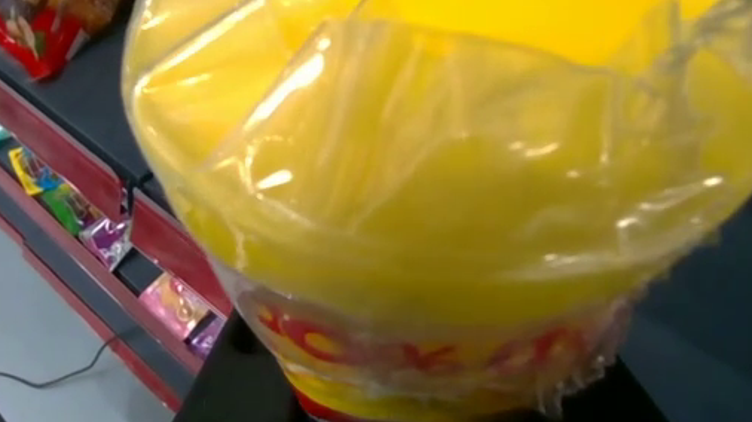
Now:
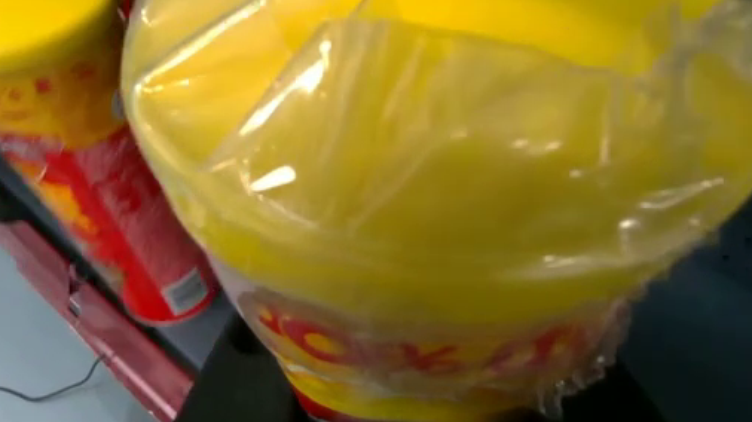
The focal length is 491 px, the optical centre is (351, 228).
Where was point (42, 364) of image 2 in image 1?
[46, 352]
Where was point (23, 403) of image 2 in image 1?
[26, 389]
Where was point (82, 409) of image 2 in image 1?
[85, 396]
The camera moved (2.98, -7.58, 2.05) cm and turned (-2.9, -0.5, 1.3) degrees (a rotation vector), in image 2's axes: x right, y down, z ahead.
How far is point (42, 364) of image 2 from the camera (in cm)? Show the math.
Same point in image 1: (46, 352)
Lens distortion: small
Without the rotation = (46, 352) rotated by (2.9, 0.5, -1.3) degrees = (58, 332)
Disparity in y = 332 - 364 = -32 px
Pixels from centre = 332 - 228 = 104 px
Depth = (focal length * move down - pixels from centre * move ahead) / disparity = (491 * (-7.58) - 104 * 2.05) / (-32) = (-3721.78 - 213.2) / (-32) = -3934.98 / (-32) = 123.0 cm
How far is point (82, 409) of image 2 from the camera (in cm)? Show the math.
Same point in image 1: (85, 396)
Lens distortion: small
Without the rotation = (85, 396) rotated by (2.9, 0.5, -1.3) degrees = (98, 374)
Disparity in y = 374 - 409 = -35 px
Pixels from centre = 374 - 228 = 146 px
Depth = (focal length * move down - pixels from centre * move ahead) / disparity = (491 * (-7.58) - 146 * 2.05) / (-35) = (-3721.78 - 299.3) / (-35) = -4021.08 / (-35) = 114.9 cm
